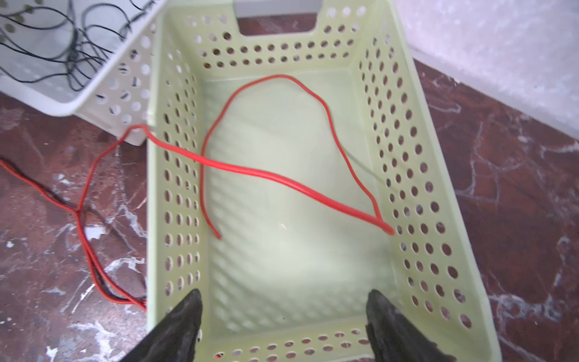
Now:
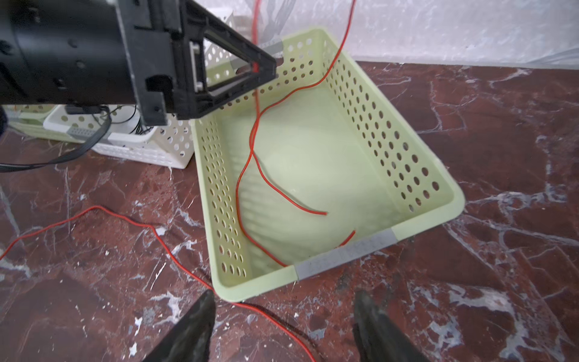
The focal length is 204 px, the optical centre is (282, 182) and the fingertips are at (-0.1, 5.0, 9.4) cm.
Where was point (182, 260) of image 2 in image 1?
[120, 283]
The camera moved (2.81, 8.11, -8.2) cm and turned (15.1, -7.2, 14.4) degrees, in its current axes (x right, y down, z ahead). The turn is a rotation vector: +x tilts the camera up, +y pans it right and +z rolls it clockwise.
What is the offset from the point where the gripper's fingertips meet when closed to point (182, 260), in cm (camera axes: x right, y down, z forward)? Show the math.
Same point in image 1: (120, 283)
Lens distortion: small
Corrected for the turn = (120, 283) rotated by (-15.1, 7.2, -14.4) degrees = (169, 390)
Parallax in y = 390 − 260 = 130 px
Pixels from centre = 390 − 182 = 208 px
Depth = (focal length × move down − pixels from centre × move ahead) / parallax = (204 × 8.11 − 208 × (-8.2)) / 130 = (1654.44 − (-1705.6)) / 130 = 3360.04 / 130 = 25.8 cm
Right of the camera ≈ -12.6 cm
Down from the camera ≈ 9.3 cm
Offset = (right, down, depth) − fingertips = (-12.6, 9.3, 25.8) − (-0.1, 5.0, 9.4) = (-12.5, 4.3, 16.4) cm
Between the fingers? no
